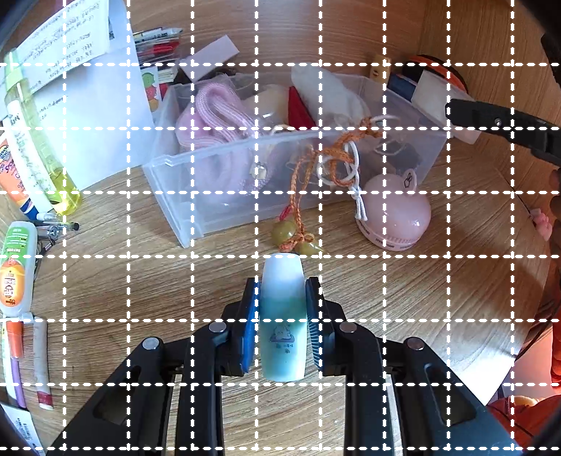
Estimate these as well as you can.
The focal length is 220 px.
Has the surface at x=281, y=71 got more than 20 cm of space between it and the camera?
Yes.
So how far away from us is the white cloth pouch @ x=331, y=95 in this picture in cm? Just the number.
15
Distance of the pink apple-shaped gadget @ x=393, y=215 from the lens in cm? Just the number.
14
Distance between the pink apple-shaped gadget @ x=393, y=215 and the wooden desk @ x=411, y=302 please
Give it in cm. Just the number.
7
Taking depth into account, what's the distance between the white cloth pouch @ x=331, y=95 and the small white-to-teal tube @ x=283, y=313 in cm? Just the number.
16
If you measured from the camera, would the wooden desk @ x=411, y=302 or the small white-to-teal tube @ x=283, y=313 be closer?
small white-to-teal tube
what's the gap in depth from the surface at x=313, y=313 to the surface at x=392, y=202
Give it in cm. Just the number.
6
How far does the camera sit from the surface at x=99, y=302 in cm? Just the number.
12
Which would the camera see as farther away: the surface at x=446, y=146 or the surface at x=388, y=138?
surface at x=446, y=146
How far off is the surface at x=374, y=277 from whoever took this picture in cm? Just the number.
15
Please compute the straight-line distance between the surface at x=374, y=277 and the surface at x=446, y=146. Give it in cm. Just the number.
31
